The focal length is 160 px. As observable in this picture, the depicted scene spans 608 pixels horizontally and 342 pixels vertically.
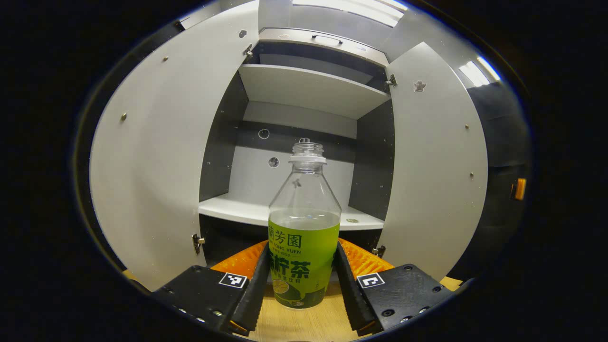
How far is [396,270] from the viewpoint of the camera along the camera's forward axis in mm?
63

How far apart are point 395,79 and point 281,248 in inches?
20.86

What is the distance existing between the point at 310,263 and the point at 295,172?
0.082 metres

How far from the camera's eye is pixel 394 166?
346mm

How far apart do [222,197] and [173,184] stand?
10.44 inches

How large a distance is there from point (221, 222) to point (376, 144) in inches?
22.89

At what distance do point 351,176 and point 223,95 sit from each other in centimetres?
54.2

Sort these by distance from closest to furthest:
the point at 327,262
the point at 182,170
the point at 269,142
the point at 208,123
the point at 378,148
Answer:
the point at 327,262 < the point at 182,170 < the point at 208,123 < the point at 378,148 < the point at 269,142

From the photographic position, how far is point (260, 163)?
529 millimetres

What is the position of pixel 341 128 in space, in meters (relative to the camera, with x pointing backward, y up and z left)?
(-0.580, 0.204, -0.157)

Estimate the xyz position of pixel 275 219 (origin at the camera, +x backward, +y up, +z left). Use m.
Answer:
(-0.103, -0.038, 0.020)

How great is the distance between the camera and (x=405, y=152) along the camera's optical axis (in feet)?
0.994

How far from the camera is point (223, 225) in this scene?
44.6 centimetres

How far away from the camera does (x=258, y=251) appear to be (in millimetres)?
112

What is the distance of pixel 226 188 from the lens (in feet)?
1.590

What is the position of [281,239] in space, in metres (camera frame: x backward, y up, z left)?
(-0.098, -0.054, 0.015)

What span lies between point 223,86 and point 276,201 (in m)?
0.318

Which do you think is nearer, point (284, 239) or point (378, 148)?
point (284, 239)

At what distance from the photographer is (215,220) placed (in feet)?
1.186

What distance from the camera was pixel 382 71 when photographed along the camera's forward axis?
1.204ft

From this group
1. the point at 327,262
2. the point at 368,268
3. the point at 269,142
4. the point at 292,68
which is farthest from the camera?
the point at 269,142

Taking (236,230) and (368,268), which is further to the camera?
(236,230)

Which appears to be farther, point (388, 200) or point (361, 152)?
point (361, 152)
